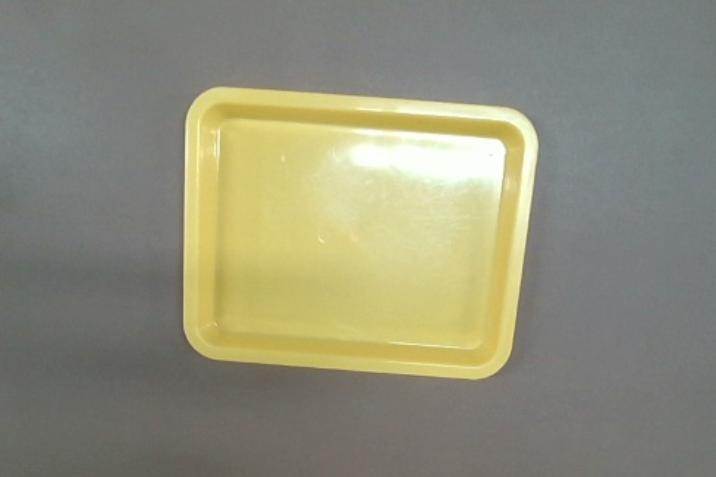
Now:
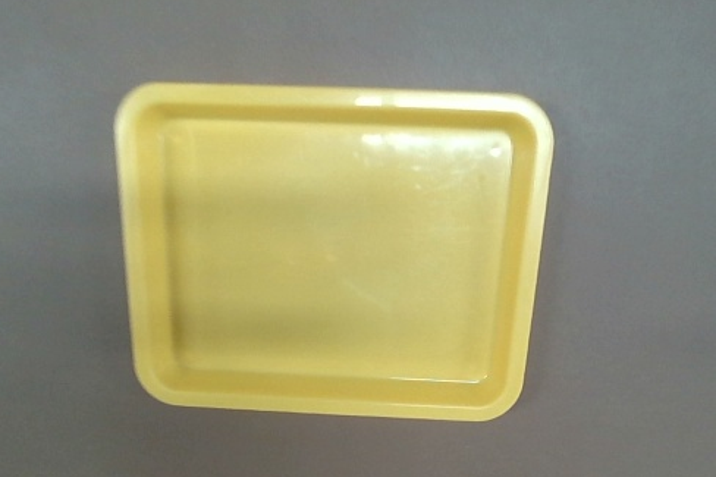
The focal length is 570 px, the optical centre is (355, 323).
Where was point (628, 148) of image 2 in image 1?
[597, 156]
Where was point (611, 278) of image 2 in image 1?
[583, 261]
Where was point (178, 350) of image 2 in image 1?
[220, 312]
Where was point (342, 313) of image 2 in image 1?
[361, 285]
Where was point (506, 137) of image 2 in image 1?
[500, 143]
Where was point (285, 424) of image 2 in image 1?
[307, 382]
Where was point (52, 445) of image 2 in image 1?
[100, 397]
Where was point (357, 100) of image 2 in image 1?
[379, 107]
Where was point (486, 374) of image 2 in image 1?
[480, 341]
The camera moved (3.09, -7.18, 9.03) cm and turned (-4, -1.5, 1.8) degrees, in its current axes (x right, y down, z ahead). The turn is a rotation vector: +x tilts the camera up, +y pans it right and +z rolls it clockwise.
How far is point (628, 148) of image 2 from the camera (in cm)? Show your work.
In image 1: (597, 156)
Lens distortion: small
With the camera's turn undone = (597, 156) rotated by (4, 1.5, -1.8) degrees = (615, 101)
Parallax in y = 101 - 148 = -47 px
Pixels from centre = 101 - 323 = -222 px
Depth = (focal length * move down - pixels from centre * move ahead) / parallax = (570 * (-7.18) - (-222) * 9.03) / (-47) = (-4092.6 - (-2004.66)) / (-47) = -2087.94 / (-47) = 44.4 cm
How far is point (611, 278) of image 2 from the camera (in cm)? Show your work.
In image 1: (583, 261)
Lens distortion: small
With the camera's turn undone = (583, 261) rotated by (4, 1.5, -1.8) degrees = (600, 212)
Parallax in y = 212 - 278 = -66 px
Pixels from centre = 212 - 323 = -111 px
Depth = (focal length * move down - pixels from centre * move ahead) / parallax = (570 * (-7.18) - (-111) * 9.03) / (-66) = (-4092.6 - (-1002.33)) / (-66) = -3090.27 / (-66) = 46.8 cm
